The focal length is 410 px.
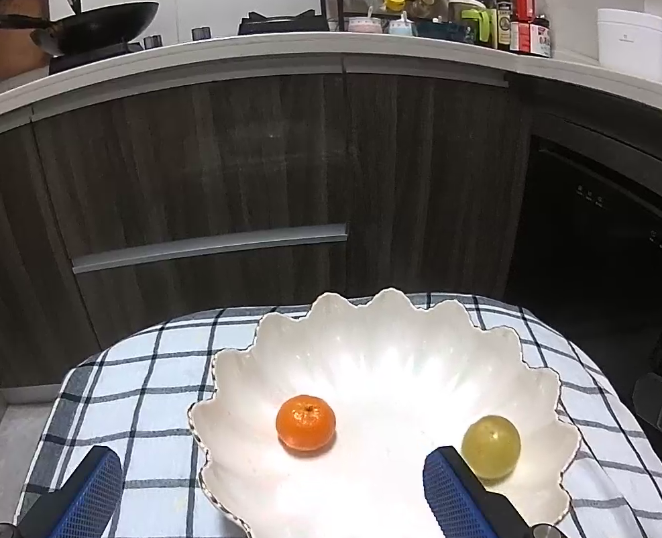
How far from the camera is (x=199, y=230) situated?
78.7 cm

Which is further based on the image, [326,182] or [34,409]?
[34,409]

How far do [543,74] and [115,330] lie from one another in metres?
1.060

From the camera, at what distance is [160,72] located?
626 mm

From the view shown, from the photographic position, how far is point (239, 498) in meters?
0.227

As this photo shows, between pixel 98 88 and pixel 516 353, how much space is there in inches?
29.49

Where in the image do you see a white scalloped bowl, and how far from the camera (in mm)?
(385, 506), 260 mm

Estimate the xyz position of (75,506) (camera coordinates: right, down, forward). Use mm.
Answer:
(-54, 50, 65)

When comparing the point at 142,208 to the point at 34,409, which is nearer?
the point at 142,208

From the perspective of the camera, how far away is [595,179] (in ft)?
2.013

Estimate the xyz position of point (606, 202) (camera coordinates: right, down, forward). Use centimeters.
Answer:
(48.0, -13.4, 59.6)

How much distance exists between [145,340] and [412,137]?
2.039ft

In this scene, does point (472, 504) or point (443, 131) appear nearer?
point (472, 504)

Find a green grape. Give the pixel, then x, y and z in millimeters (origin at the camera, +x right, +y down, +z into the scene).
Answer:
(490,447), at (119, 122, 261)

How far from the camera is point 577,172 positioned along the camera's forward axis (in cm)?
65.9

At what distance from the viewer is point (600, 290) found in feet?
2.090

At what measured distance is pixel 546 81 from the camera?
69.1 cm

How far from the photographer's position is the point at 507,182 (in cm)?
87.0

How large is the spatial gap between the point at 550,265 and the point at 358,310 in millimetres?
592
